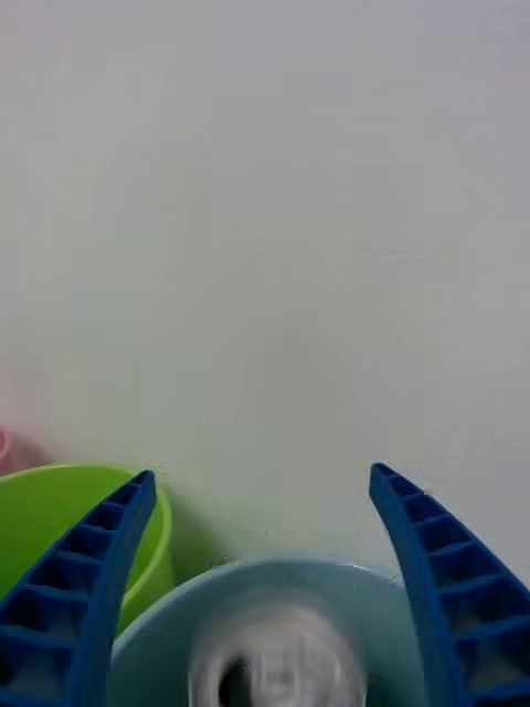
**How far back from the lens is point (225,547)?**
From where the picture was taken, point (225,547) is about 30.6 cm away.

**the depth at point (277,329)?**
The z-distance from the camera to point (277,329) is 23.1 cm.

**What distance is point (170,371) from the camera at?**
The distance between the lens and point (170,371) is 27.9 cm.

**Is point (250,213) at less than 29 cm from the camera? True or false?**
true

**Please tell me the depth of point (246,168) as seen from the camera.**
Relative to the camera, point (246,168) sits at a depth of 21.4 cm.

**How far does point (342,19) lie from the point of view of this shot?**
In this image, the depth of point (342,19) is roughly 17.7 cm.

